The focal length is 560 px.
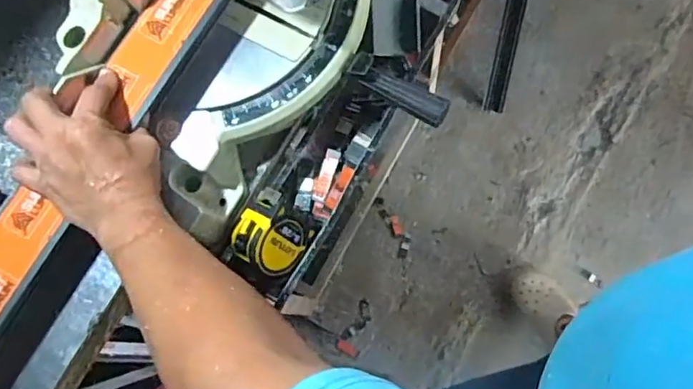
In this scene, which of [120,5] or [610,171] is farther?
[610,171]

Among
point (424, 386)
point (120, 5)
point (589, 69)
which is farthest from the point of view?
point (589, 69)

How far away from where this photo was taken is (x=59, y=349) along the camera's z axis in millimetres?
517

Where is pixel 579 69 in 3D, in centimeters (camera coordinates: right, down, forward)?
(63.1, -33.9, 148.5)

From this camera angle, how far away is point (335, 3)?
0.57m

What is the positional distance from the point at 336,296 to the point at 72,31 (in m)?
0.98

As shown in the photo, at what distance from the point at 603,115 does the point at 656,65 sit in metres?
0.21

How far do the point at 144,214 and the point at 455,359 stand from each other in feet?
3.49

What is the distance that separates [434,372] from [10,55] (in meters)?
1.07

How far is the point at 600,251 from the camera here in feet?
4.46

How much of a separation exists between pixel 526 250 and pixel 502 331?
20.6 cm

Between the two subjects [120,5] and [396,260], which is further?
[396,260]

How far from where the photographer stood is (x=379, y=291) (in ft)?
4.55

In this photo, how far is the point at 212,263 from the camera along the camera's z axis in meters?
0.38

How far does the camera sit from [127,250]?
0.41m

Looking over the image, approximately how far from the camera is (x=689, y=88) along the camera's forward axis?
1.44 metres

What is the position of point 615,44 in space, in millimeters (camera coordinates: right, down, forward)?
(731, -409, 1490)

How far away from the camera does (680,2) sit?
147.4 centimetres

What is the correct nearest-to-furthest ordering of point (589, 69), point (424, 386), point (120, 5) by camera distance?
point (120, 5) < point (424, 386) < point (589, 69)

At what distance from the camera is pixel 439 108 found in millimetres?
554

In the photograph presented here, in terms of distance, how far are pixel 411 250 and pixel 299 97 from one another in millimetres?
907

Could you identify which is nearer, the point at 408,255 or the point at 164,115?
the point at 164,115

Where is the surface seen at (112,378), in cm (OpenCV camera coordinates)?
(-42.3, 33.4, 104.7)
